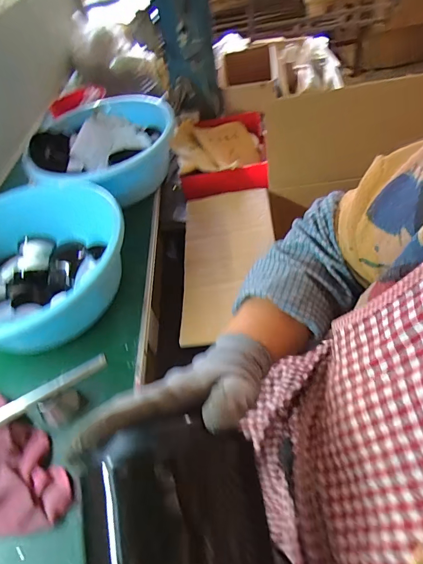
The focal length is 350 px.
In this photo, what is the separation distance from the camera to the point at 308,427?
33.2 cm

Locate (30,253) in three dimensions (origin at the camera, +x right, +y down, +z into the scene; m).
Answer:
(-0.369, -0.058, 0.718)

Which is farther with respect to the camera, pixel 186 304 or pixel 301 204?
pixel 301 204

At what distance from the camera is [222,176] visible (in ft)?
2.893

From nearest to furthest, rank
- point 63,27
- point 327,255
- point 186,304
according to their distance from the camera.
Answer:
point 327,255, point 186,304, point 63,27

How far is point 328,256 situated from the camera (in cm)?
35.8

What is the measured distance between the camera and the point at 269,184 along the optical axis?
842mm

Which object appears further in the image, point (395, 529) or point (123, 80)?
point (123, 80)

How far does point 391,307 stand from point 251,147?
876 mm

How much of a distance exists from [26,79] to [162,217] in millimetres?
734

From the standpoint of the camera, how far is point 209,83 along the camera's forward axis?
1011mm

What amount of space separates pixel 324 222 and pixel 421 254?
13.1 centimetres

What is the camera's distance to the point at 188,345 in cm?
63.5

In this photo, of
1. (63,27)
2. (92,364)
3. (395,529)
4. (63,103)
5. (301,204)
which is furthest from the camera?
(63,27)

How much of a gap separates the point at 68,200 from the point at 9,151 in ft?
2.602

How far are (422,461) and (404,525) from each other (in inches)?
1.57

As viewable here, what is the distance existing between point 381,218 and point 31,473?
1.819 ft

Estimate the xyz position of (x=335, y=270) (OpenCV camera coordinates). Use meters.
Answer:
(0.126, -0.012, 0.356)

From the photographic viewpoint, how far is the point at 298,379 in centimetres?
45.7

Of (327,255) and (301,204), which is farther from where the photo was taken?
(301,204)

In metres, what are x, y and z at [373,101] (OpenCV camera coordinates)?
(0.336, -0.375, 0.731)

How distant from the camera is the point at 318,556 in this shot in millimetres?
284

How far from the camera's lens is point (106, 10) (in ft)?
7.280
